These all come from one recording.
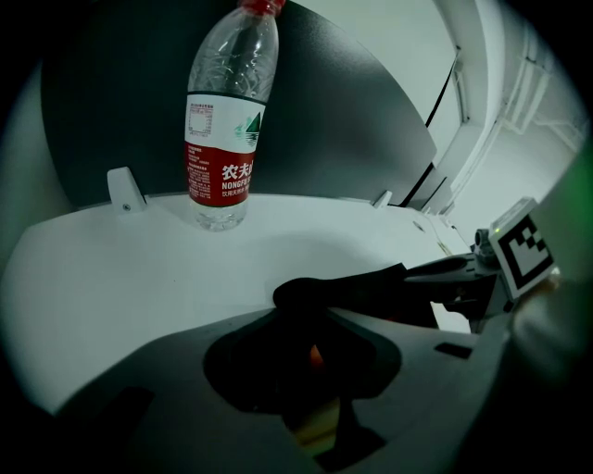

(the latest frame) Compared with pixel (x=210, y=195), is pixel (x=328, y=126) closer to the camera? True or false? False.
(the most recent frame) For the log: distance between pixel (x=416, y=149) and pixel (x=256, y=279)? 0.45 m.
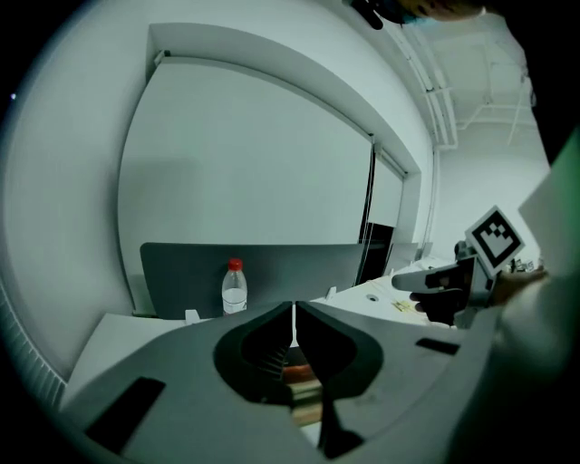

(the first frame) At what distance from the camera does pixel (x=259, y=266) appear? 0.14 m.
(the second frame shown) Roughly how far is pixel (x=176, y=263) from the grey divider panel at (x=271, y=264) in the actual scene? 0.26 m.
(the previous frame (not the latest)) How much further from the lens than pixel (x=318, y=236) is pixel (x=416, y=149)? 0.06 m.
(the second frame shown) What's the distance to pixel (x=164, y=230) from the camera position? 0.38 m.
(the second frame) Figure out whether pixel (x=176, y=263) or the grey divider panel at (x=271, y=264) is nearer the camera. Pixel (x=176, y=263).
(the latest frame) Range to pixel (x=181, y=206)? 0.40 m.
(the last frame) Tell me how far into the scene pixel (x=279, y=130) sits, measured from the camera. 0.50 m.
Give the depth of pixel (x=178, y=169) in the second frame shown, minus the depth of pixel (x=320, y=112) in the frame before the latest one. 0.22 m.
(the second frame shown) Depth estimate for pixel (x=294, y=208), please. 0.61 m.
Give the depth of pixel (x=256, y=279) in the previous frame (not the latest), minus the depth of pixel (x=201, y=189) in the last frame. -0.29 m.
